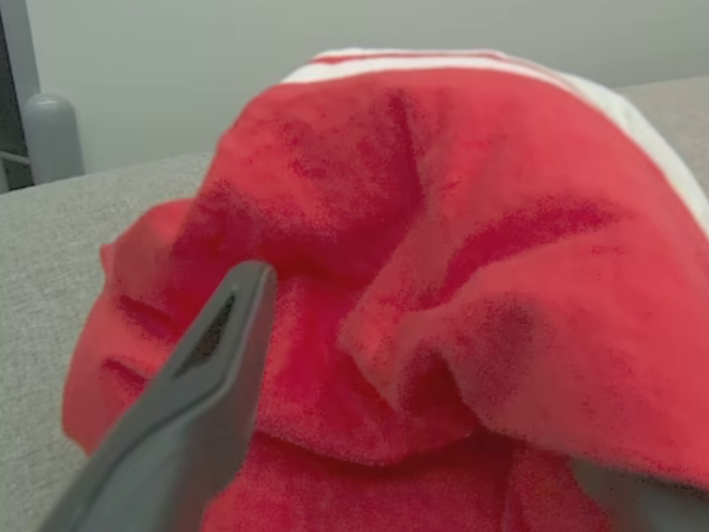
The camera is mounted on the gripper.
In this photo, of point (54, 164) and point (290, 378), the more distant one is point (54, 164).
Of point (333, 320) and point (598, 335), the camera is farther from point (333, 320).
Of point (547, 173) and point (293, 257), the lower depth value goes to point (547, 173).
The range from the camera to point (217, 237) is 12.7 centimeters.
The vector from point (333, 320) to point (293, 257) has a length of 1.3 centimeters.
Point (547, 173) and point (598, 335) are 2.6 centimeters apart.
